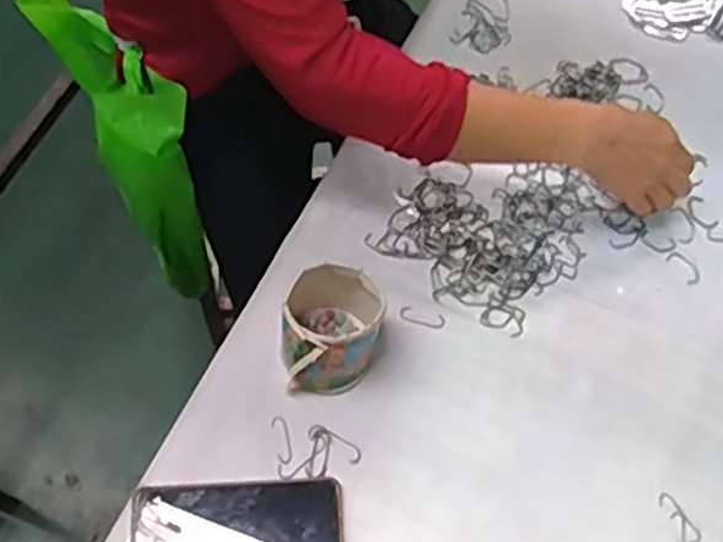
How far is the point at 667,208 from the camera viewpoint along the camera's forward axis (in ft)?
2.55

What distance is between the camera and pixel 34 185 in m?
1.49

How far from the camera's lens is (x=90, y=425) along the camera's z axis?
1571 mm

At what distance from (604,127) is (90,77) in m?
0.59

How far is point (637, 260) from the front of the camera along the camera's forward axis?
2.474 feet

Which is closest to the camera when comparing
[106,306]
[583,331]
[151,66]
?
[583,331]

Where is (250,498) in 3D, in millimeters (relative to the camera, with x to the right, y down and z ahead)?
(-92, 188, 636)

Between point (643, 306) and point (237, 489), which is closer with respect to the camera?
point (237, 489)

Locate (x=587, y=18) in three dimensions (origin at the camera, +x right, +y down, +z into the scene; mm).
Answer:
(242, -267, 897)

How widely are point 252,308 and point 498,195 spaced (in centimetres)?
26.1

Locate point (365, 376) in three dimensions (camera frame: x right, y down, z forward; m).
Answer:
(0.003, 0.095, 0.694)

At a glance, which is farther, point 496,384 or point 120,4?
point 120,4

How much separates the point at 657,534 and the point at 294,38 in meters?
0.49

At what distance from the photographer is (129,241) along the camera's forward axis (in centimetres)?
159.5

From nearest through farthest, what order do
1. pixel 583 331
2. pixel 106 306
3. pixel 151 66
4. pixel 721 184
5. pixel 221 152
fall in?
pixel 583 331 < pixel 721 184 < pixel 151 66 < pixel 221 152 < pixel 106 306

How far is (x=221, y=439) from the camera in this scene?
66.7 centimetres

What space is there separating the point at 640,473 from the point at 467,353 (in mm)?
175

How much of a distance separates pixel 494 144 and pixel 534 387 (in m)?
0.21

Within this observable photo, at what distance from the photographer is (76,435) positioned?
156.0cm

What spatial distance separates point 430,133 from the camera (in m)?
0.66

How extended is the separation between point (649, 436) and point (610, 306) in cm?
12.6

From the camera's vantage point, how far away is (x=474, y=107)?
667mm

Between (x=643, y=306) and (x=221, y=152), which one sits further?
(x=221, y=152)
